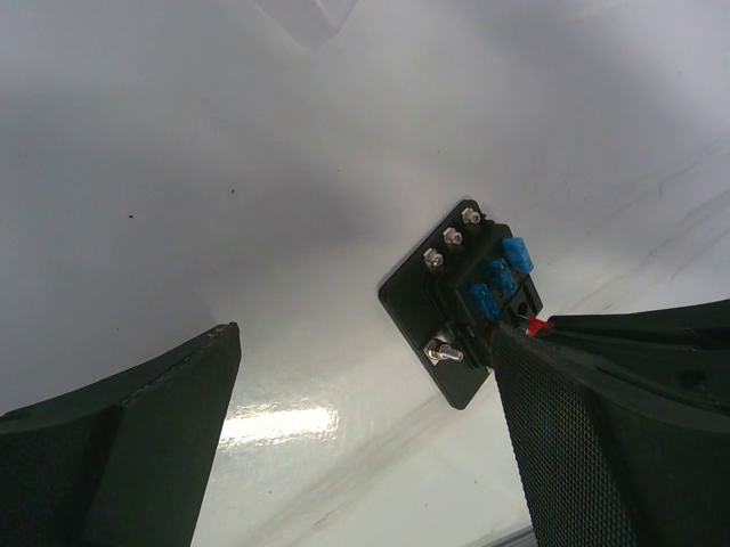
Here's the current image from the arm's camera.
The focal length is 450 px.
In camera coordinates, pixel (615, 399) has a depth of 0.080 metres.
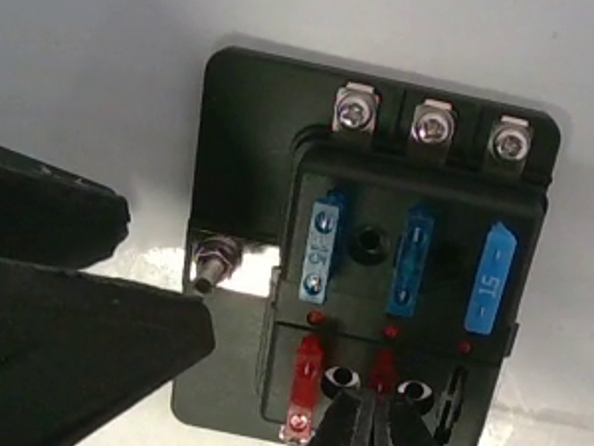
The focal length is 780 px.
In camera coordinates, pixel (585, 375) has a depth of 0.166 metres.
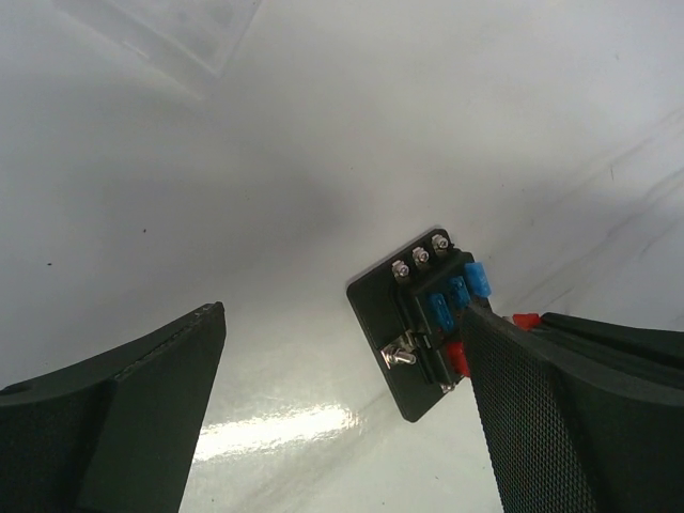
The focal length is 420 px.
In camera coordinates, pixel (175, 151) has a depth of 0.166 metres.
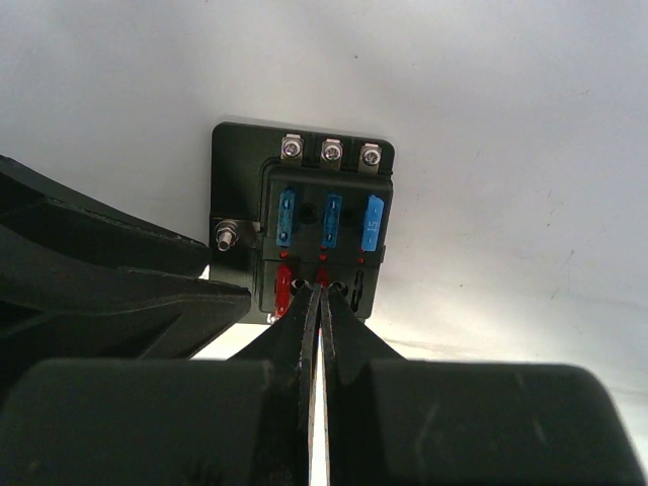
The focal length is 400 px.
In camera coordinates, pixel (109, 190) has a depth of 0.153 metres.
